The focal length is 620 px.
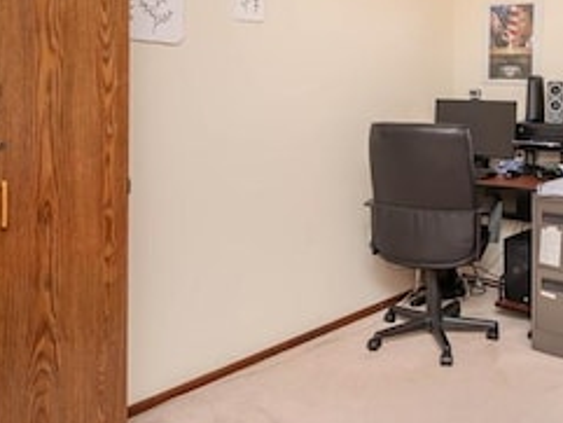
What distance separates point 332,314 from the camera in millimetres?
3483

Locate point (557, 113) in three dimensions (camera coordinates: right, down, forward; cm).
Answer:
(160, -55, 330)

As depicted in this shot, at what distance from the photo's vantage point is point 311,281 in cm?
336

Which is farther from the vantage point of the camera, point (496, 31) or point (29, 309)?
point (496, 31)

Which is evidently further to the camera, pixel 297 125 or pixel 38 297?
pixel 297 125

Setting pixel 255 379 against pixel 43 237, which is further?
pixel 255 379

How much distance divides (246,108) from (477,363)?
1.61 meters

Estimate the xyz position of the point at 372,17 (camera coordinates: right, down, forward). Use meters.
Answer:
(0.52, -1.11, 3.40)

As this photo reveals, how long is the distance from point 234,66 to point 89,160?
1017 millimetres

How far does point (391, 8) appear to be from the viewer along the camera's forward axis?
11.4 feet

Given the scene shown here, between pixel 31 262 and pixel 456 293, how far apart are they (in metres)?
2.37

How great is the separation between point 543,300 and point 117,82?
83.8 inches

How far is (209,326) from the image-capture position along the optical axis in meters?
3.00

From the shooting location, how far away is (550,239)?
2.82 meters

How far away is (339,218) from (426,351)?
83cm

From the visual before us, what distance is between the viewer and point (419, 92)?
374 centimetres

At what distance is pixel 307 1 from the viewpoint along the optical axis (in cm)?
310

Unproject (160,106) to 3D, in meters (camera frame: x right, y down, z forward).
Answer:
(-0.47, -0.45, 2.71)

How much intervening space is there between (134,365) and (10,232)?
0.99 metres

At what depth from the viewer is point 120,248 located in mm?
2194

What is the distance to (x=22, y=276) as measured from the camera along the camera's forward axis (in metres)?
2.04

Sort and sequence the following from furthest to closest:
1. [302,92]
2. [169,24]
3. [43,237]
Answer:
[302,92] → [169,24] → [43,237]

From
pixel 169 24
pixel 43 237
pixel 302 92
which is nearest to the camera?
pixel 43 237
